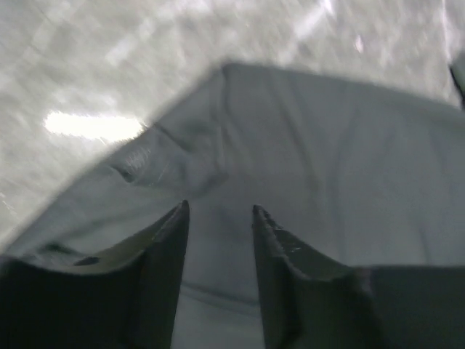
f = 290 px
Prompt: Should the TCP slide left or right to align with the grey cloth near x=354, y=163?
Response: right

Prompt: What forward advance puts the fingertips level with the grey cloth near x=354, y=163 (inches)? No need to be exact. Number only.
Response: 3

